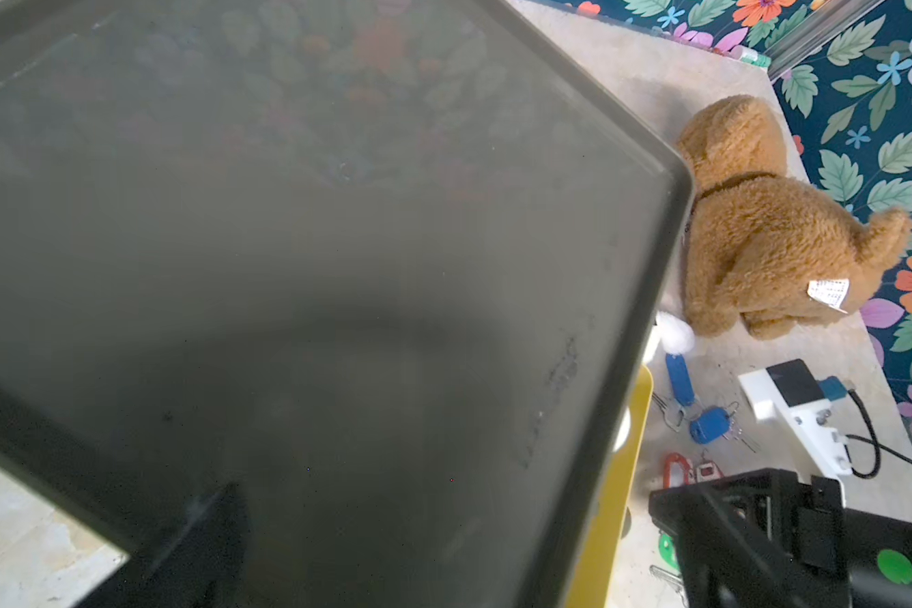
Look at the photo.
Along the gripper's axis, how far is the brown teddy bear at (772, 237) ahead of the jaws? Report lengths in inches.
11.6 inches
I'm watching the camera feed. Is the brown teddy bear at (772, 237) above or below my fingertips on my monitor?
above
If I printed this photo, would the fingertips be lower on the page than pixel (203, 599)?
no
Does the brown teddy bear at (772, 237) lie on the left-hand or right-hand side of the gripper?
right
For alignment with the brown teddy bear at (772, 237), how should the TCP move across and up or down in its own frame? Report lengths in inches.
right 10.4 inches; down 3.2 inches
